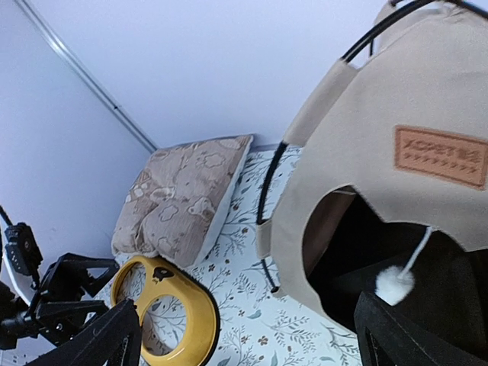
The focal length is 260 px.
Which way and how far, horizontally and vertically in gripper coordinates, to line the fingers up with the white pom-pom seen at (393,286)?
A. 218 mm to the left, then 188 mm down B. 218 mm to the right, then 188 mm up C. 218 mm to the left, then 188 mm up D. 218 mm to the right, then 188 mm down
D.
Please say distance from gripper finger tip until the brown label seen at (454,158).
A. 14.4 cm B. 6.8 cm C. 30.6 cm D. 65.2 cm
A.
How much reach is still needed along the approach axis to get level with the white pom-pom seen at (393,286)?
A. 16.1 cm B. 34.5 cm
A.
